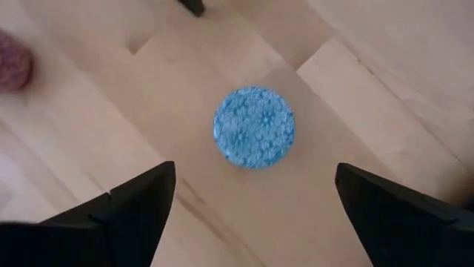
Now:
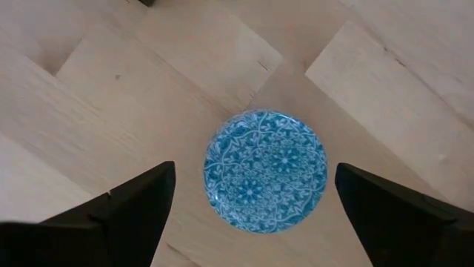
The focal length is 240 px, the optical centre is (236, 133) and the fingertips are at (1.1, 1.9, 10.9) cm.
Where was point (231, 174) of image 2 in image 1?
[230, 123]
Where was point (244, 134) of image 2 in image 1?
[241, 97]
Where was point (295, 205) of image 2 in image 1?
[269, 150]
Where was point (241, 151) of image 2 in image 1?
[238, 109]
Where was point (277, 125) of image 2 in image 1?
[263, 95]
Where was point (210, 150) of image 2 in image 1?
[219, 105]
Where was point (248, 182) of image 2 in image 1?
[240, 129]
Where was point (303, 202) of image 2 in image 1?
[275, 149]
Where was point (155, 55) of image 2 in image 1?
[197, 49]
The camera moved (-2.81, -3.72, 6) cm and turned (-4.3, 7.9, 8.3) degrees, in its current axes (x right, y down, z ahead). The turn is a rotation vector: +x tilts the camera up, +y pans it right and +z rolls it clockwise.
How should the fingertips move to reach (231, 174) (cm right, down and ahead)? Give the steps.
Same point in image 1: (230, 123)
Lens distortion: small
With the camera's turn undone = (230, 123) rotated by (4.3, -7.9, -8.3) degrees = (194, 108)
Disparity in y = 108 − 174 = -66 px
Pixels from centre = 108 − 133 = -25 px
Depth = (focal length × move down − pixels from centre × move ahead) / disparity = (240 × (-3.72) − (-25) × 6) / (-66) = (-892.8 − (-150)) / (-66) = -742.8 / (-66) = 11.3 cm
Right of the camera = (x − centre x) × depth / focal length = (231 − 236) × 11.3 / 240 = -0.2 cm
Down from the camera = (y − centre y) × depth / focal length = (174 − 133) × 11.3 / 240 = 1.9 cm
Offset = (right, down, depth) − fingertips = (-0.2, 1.9, 11.3) − (1.1, 1.9, 10.9) = (-1.3, 0.0, 0.4) cm
Between the fingers? yes
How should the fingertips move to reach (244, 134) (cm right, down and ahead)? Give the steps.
Same point in image 1: (241, 97)
Lens distortion: small
With the camera's turn undone = (241, 97) rotated by (4.3, -7.9, -8.3) degrees = (201, 80)
Disparity in y = 80 − 134 = -54 px
Pixels from centre = 80 − 133 = -53 px
Depth = (focal length × move down − pixels from centre × move ahead) / disparity = (240 × (-3.72) − (-53) × 6) / (-54) = (-892.8 − (-318)) / (-54) = -574.8 / (-54) = 10.6 cm
Right of the camera = (x − centre x) × depth / focal length = (244 − 236) × 10.6 / 240 = 0.4 cm
Down from the camera = (y − centre y) × depth / focal length = (134 − 133) × 10.6 / 240 = 0.0 cm
Offset = (right, down, depth) − fingertips = (0.4, 0.0, 10.6) − (1.1, 1.9, 10.9) = (-0.7, -1.9, -0.3) cm
Between the fingers? maybe
